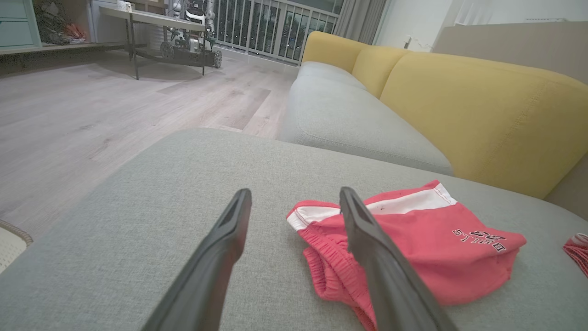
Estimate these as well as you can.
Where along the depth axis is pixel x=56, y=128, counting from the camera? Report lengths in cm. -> 96.3 cm
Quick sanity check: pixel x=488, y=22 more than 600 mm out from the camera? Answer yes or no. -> Yes
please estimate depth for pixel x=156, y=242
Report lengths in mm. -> 219 mm
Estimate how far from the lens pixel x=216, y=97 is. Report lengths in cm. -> 180.1 cm
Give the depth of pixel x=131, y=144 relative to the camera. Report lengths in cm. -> 99.4 cm
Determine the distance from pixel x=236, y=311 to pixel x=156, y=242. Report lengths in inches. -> 4.2 in
